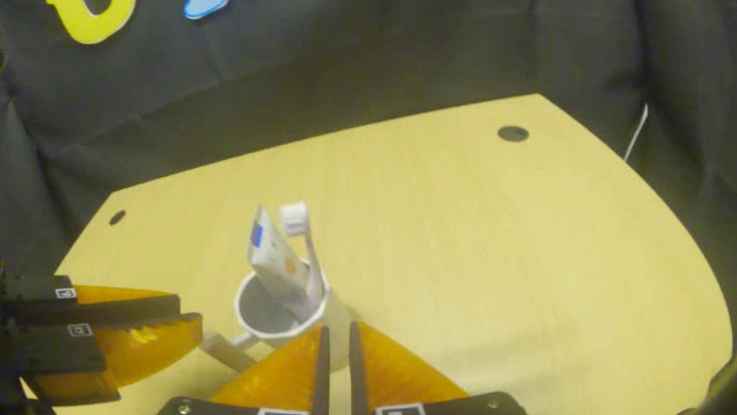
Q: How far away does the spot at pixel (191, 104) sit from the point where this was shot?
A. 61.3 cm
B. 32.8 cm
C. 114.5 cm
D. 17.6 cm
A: A
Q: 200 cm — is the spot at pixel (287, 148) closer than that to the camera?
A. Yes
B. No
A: A
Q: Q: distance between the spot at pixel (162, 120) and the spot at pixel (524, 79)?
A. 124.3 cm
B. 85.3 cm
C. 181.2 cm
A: B
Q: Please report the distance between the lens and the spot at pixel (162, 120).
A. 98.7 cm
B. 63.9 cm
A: B
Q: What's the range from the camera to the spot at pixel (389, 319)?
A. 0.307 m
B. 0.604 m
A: A
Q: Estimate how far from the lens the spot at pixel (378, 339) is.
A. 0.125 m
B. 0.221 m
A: A
